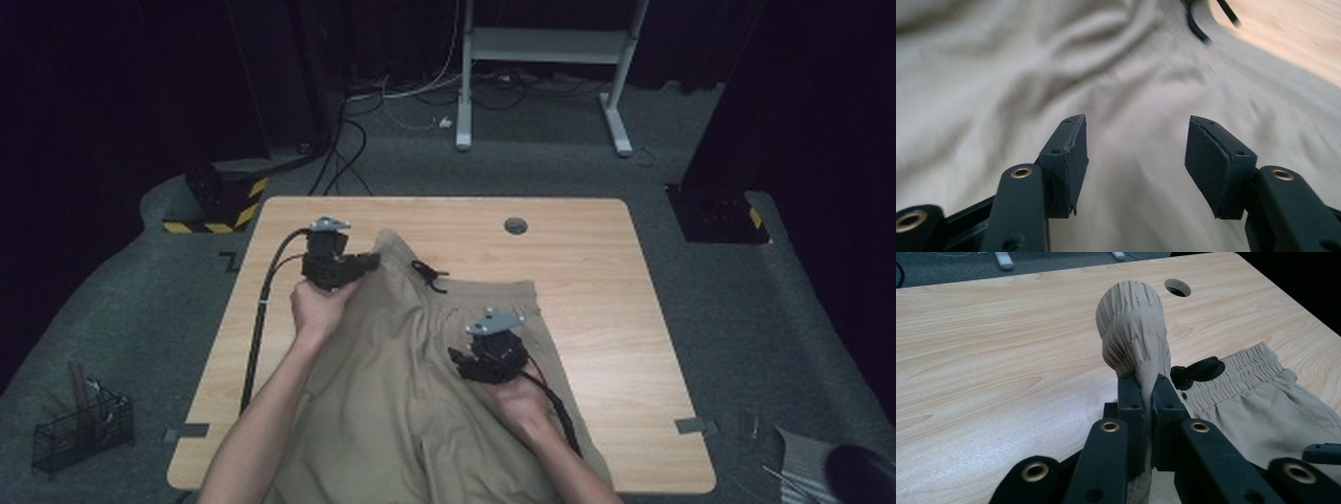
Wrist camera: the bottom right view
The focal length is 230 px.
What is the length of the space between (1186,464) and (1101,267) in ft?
1.243

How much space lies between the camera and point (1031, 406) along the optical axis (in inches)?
8.83

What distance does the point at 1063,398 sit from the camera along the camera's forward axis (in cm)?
23.6

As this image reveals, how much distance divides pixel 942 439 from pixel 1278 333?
19.05 inches

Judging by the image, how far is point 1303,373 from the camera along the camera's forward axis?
344mm

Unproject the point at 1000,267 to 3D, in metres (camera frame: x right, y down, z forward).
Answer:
(-0.676, -0.635, 1.292)

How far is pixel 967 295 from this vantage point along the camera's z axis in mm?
283

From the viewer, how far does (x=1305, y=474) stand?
2.26 inches

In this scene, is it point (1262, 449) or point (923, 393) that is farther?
point (1262, 449)

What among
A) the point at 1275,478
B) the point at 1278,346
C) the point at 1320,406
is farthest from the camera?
the point at 1278,346

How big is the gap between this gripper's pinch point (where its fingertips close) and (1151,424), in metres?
0.028

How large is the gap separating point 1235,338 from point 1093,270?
0.251 metres

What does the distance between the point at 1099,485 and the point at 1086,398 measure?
19.3cm

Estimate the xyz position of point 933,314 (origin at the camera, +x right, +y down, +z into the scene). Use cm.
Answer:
(-21.1, -7.3, 25.7)

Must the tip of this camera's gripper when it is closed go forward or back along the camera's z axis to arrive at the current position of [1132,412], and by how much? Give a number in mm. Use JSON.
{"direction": "back", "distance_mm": 34}

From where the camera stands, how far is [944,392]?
0.698 feet

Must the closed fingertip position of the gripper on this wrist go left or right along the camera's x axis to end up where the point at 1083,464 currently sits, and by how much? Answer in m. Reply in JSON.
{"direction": "left", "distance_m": 0.018}

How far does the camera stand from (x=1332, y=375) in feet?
1.169

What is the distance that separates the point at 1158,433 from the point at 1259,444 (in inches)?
9.20

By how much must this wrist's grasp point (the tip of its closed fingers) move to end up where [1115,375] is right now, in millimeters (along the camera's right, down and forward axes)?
(-14, -11, 153)

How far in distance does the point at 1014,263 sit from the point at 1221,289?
1.309m

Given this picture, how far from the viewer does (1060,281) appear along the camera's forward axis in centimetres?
33.8

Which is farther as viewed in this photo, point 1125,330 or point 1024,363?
point 1024,363

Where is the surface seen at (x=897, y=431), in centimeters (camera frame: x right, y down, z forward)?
(-18.2, 4.4, 18.7)

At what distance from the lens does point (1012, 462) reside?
19.3cm

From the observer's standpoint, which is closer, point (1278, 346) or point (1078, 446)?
point (1078, 446)

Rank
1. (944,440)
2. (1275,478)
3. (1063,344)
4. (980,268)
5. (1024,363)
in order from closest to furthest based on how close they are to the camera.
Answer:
(1275,478) → (944,440) → (1024,363) → (1063,344) → (980,268)
